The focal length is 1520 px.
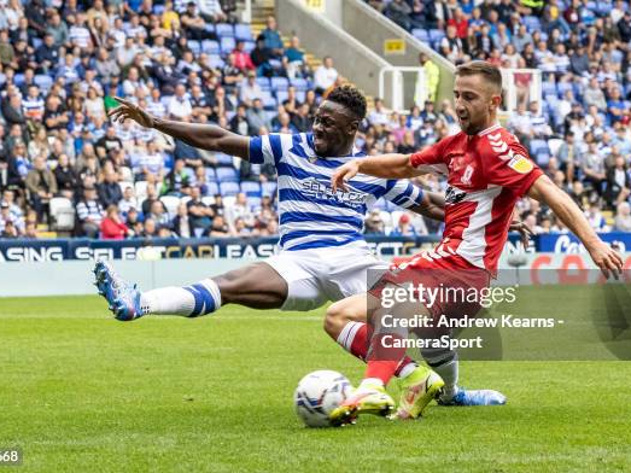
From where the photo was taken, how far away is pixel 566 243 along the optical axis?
28627 mm

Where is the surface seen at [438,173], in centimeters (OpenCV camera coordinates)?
(75, -39, 922)

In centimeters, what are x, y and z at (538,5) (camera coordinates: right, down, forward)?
(558, -577, 3793)

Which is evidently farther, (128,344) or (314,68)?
(314,68)

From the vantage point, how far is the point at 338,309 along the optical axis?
9111 millimetres

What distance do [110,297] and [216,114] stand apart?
2066 centimetres

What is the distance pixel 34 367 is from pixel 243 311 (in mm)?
8839

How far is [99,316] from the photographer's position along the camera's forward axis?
64.5 ft

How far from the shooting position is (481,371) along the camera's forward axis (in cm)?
1240

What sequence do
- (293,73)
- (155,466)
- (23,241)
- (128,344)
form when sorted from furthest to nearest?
(293,73) > (23,241) > (128,344) > (155,466)

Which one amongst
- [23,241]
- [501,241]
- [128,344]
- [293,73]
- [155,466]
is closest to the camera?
[155,466]

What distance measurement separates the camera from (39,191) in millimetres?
25845

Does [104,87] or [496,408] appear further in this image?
[104,87]

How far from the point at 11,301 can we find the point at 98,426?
579 inches

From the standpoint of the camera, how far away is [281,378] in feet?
39.0

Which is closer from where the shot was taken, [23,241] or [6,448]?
[6,448]

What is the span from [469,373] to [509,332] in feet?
6.25

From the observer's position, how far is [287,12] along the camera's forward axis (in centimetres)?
3534

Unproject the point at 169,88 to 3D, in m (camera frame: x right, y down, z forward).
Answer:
(-2.82, -2.85, 29.24)

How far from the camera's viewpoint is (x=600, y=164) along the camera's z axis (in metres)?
32.8

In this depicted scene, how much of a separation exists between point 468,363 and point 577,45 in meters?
25.1

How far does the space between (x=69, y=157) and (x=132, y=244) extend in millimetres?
2314

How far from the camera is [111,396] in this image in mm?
10564
